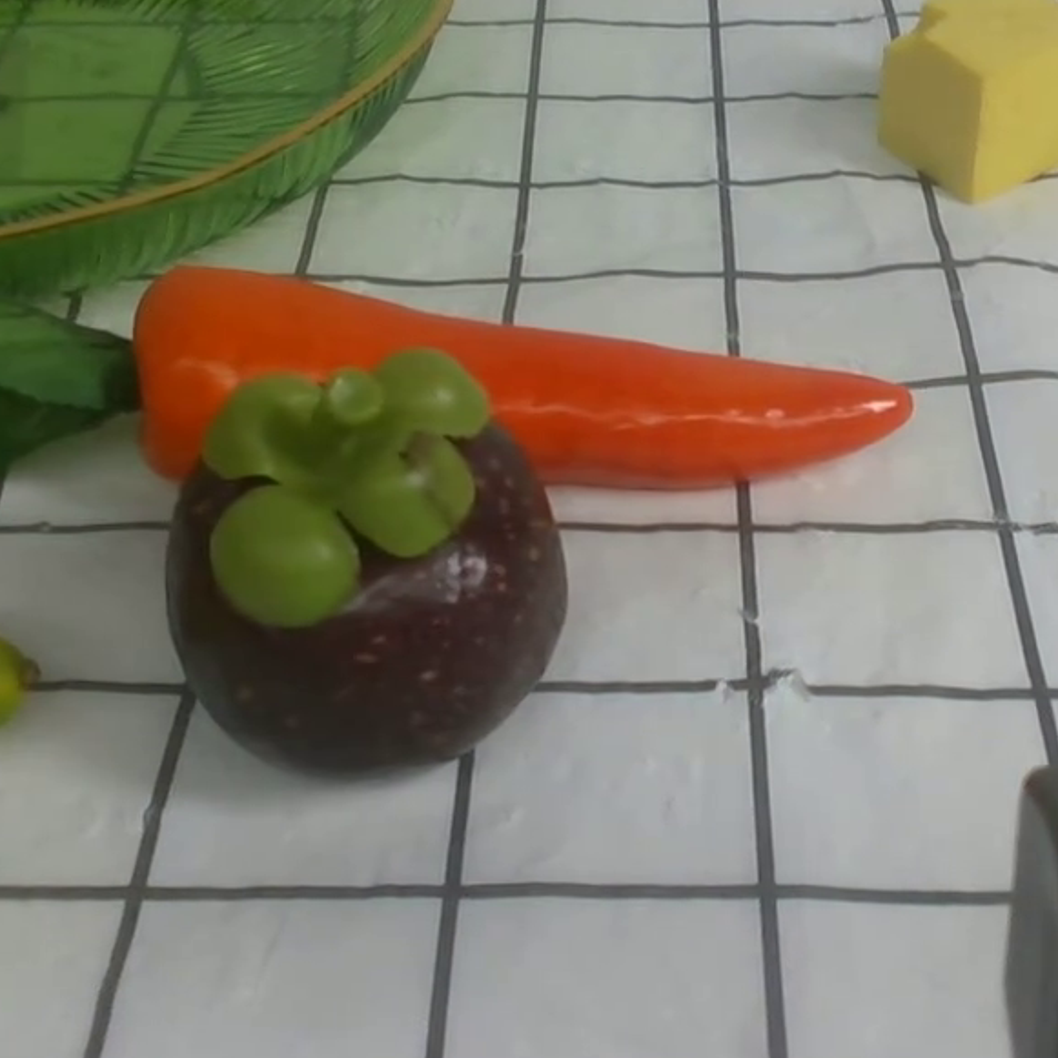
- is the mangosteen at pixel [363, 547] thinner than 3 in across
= Yes.
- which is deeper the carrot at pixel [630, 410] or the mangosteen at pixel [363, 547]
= carrot
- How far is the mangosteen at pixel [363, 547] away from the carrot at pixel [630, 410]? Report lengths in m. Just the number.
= 0.085
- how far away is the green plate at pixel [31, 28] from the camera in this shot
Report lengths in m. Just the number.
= 0.473
